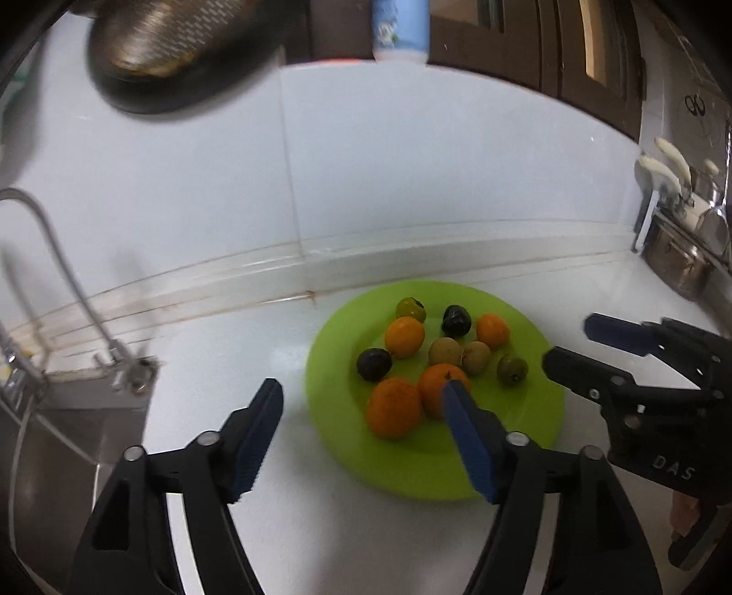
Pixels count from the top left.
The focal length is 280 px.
Is the big orange at x=395, y=408 more distant from the camera than 7.3cm? Yes or no? yes
Which lies at the greater depth: the point at x=598, y=284 or the green plate at x=412, y=476? point at x=598, y=284
Which is the more faraway one, the point at x=152, y=385 or the point at x=454, y=240? point at x=454, y=240
